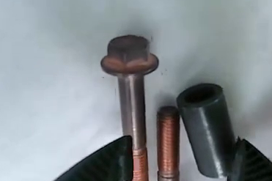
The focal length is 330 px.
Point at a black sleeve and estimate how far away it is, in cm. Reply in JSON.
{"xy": [207, 128], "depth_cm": 12.8}
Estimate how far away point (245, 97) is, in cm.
14.1
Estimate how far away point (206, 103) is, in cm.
12.5
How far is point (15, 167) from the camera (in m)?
0.162
